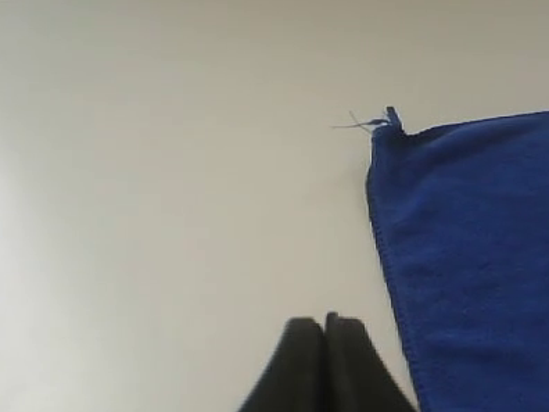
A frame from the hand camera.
I'd like the distance from the camera to pixel <211, 330>.
around 15.1 inches
What distance separates pixel <362, 376> from the camera?
around 3.7 inches
Of pixel <20, 373> and pixel <239, 14>, which has the smaller depth?
pixel <20, 373>
which one is more distant pixel <361, 365> or pixel <86, 323>
pixel <86, 323>
